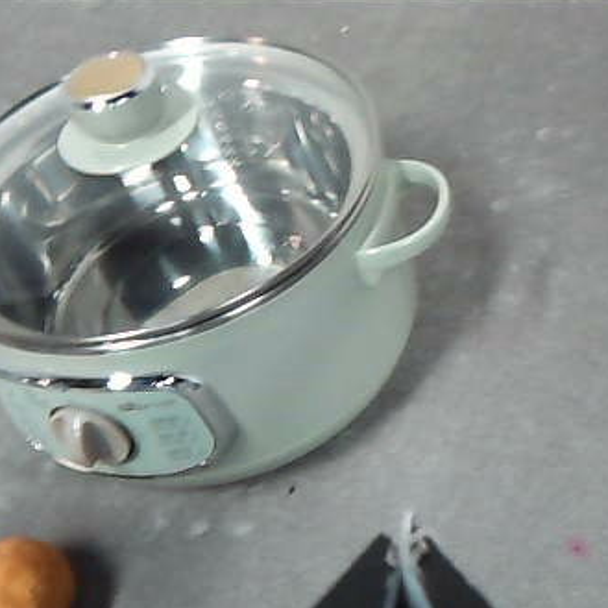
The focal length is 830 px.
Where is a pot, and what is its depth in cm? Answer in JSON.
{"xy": [167, 250], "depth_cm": 53.2}
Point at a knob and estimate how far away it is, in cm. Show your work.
Location: (93, 440)
Edge pixels: (56, 437), (130, 437)
Apparent size = 130 - 56 = 74 px
Actual size: about 3.6 cm
Distance from the camera = focal length * actual size / apparent size = 830 * 3.6 / 74 = 40.4 cm
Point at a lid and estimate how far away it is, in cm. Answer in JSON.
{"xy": [167, 185], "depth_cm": 50.3}
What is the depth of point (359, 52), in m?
0.721
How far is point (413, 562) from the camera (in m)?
0.122
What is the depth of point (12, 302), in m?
0.451
